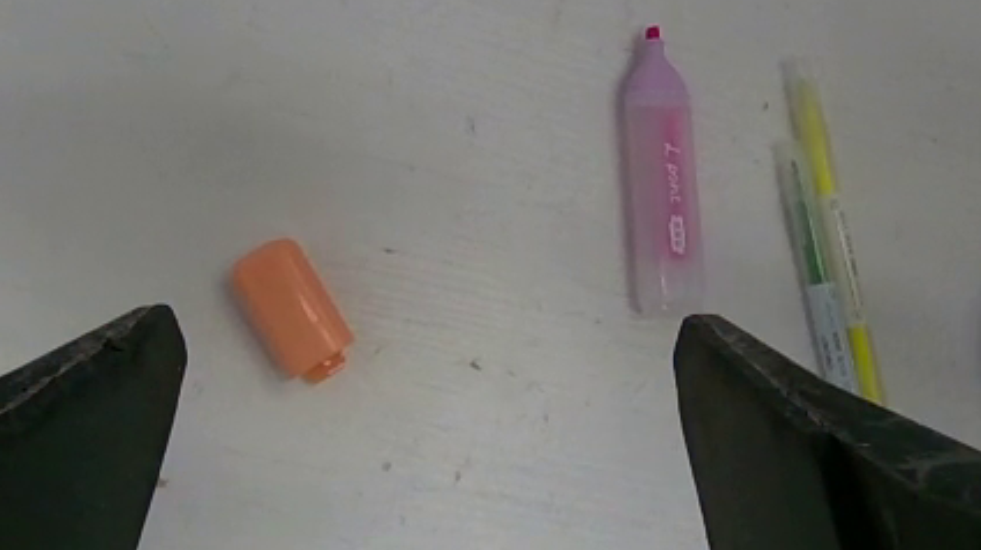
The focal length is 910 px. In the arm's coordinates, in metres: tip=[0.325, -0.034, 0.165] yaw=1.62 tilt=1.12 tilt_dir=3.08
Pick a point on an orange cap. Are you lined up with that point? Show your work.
Orange cap: at (297, 320)
Going straight down, the gripper lands at: (338, 384)
Offset right in the image: about -0.014 m
Offset up in the image: about 0.018 m
Image right, in the arm's axes = (cos(yaw), sin(yaw)) = (cos(1.62), sin(1.62)) = (-0.049, 0.999)
Image up, in the arm's axes = (-sin(yaw), cos(yaw)) = (-0.999, -0.049)
Move = offset right * image right + offset up * image up = -0.014 * (-0.049, 0.999) + 0.018 * (-0.999, -0.049) = (-0.017, -0.015) m
New position = tip + move = (0.325, -0.034) + (-0.017, -0.015) = (0.308, -0.049) m
Distance to move = sqrt((-0.017)^2 + (-0.015)^2) = 0.023 m
Lined up (within 0.02 m)? 0.023 >= 0.02, so no
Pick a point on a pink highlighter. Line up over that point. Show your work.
Pink highlighter: at (667, 250)
Going straight down, the gripper lands at: (338, 384)
Offset right in the image: about 0.107 m
Offset up in the image: about 0.046 m
Image right, in the arm's axes = (cos(yaw), sin(yaw)) = (cos(1.62), sin(1.62)) = (-0.049, 0.999)
Image up, in the arm's axes = (-sin(yaw), cos(yaw)) = (-0.999, -0.049)
Move = offset right * image right + offset up * image up = 0.107 * (-0.049, 0.999) + 0.046 * (-0.999, -0.049) = (-0.051, 0.105) m
New position = tip + move = (0.325, -0.034) + (-0.051, 0.105) = (0.274, 0.071) m
Distance to move = sqrt((-0.051)^2 + 0.105^2) = 0.117 m
Lined up before the move (within 0.02 m)? 0.117 >= 0.02, so no
